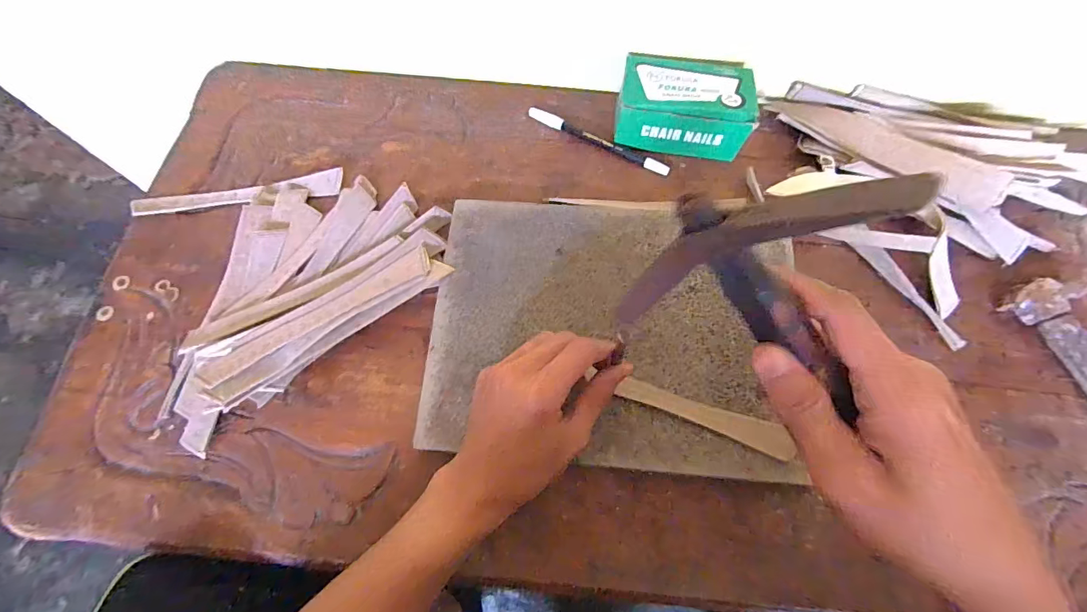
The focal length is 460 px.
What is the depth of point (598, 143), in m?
0.44
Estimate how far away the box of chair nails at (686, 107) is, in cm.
43.2
